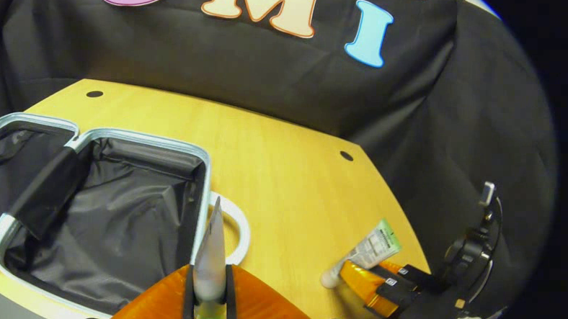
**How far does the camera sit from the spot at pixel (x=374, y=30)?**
63.2 centimeters

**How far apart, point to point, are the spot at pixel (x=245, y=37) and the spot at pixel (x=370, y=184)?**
61.9 centimeters

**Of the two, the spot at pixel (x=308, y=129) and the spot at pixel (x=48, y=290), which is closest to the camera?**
the spot at pixel (x=48, y=290)

